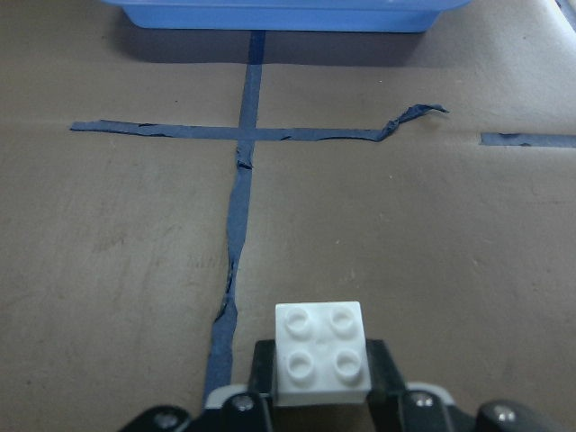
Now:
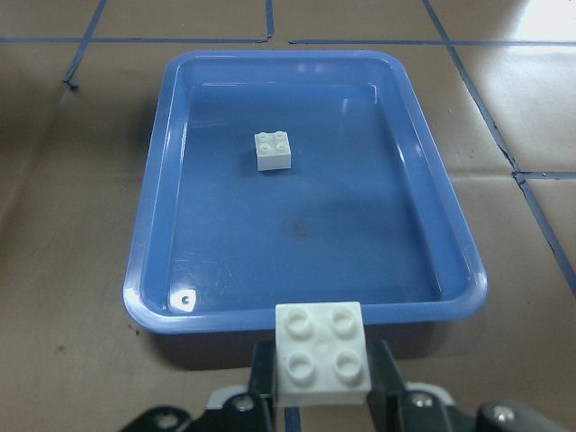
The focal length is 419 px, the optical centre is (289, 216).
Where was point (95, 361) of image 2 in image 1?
[58, 56]
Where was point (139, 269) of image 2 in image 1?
out of view
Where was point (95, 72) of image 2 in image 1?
out of view
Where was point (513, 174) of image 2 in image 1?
out of view
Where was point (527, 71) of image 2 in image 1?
out of view
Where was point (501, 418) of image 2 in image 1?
on the gripper
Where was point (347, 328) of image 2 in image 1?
moved
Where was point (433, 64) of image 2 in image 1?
out of view
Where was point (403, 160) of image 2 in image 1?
out of view
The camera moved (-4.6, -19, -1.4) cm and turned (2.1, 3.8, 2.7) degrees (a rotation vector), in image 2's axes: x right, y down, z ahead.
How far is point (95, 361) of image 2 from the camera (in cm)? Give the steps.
Same point in image 1: (58, 56)
Lens distortion: small
With the camera's turn undone = (58, 56) rotated by (-2.1, -3.8, -2.7) degrees = (16, 79)
Disparity in y = 79 - 361 = -282 px
Pixels from centre = 79 - 216 = -137 px
Depth = (focal length * move down - pixels from centre * move ahead) / disparity = (419 * (-19) - (-137) * (-1.4)) / (-282) = (-7961 - 191.8) / (-282) = -8152.8 / (-282) = 28.9 cm
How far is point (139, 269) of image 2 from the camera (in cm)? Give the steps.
Same point in image 1: out of view, so can't triangulate
Estimated depth: about 29.8 cm
